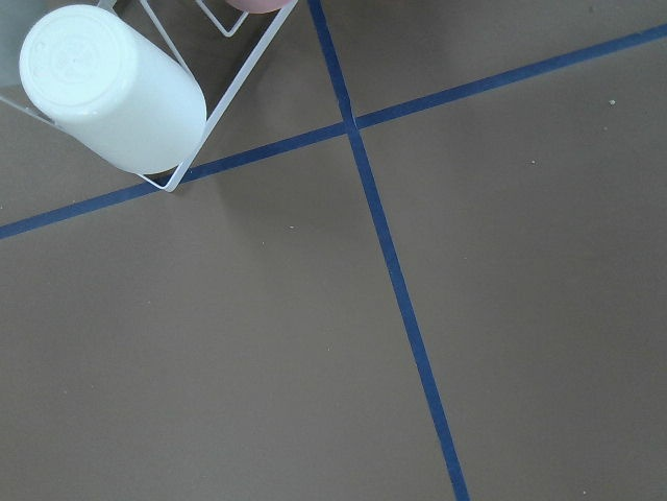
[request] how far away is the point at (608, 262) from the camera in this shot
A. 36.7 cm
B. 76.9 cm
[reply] A. 36.7 cm
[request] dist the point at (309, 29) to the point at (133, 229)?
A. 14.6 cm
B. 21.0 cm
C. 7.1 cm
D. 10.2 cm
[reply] B. 21.0 cm
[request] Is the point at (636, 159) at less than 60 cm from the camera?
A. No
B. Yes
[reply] B. Yes
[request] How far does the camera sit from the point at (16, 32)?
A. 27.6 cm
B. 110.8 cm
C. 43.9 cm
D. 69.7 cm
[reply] A. 27.6 cm
